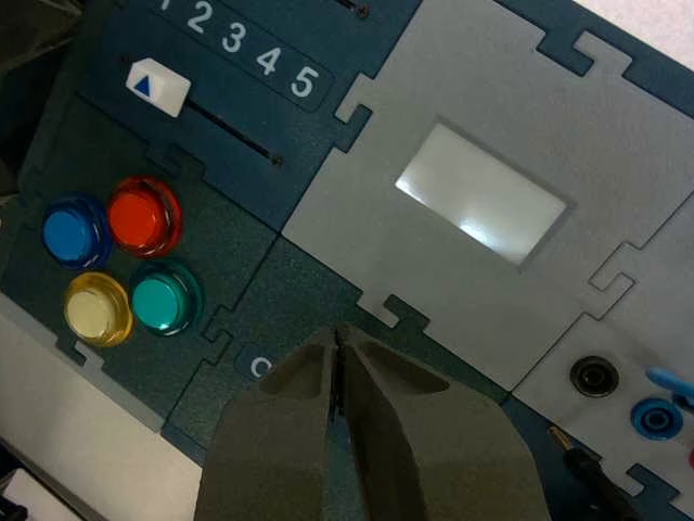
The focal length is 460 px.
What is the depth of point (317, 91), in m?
0.158
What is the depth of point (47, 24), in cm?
15.1
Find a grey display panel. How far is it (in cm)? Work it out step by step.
Pixel: (479, 193)
Endpoints: (407, 302), (599, 39)
Span in pixels = √((599 − 407)² + (302 − 39)²) = 326 px
Real span ≈ 9.9 cm
Depth = focal length × real span ÷ span in pixels = 460 × 9.9 ÷ 326 = 14.0 cm
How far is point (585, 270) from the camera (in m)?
0.147
